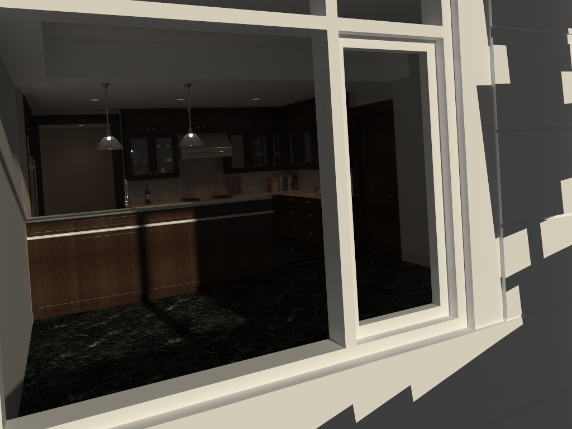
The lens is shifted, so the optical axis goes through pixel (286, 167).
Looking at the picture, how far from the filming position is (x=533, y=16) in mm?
2912

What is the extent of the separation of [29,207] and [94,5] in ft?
16.4

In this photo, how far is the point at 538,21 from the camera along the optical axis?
115 inches

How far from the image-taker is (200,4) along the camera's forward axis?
4410mm

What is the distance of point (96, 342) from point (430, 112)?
144 inches

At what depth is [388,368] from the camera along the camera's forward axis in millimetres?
2404

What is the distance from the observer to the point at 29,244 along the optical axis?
17.2 ft

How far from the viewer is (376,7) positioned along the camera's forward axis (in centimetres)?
482

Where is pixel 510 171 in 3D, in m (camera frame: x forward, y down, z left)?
(2.81, 0.02, -1.28)

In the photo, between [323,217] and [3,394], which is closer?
[3,394]

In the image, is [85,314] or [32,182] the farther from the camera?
[32,182]

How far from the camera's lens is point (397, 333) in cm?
254

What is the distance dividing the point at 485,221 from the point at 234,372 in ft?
5.15

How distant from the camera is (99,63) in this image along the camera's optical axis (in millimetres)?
5467

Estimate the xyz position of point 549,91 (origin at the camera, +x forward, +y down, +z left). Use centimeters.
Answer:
(297, -46, -159)

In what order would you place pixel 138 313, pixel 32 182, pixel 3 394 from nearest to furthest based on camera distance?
pixel 3 394, pixel 138 313, pixel 32 182

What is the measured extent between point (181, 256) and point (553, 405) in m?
4.13

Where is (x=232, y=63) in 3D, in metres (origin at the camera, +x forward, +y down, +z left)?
(6.12, -1.29, 0.66)

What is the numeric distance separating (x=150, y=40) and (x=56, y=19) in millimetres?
3771

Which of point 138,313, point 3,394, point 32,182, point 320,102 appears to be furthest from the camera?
point 32,182

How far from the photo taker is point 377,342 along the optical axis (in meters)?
2.48

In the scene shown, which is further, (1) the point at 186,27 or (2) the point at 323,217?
(2) the point at 323,217

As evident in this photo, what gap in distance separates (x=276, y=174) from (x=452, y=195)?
7445 mm
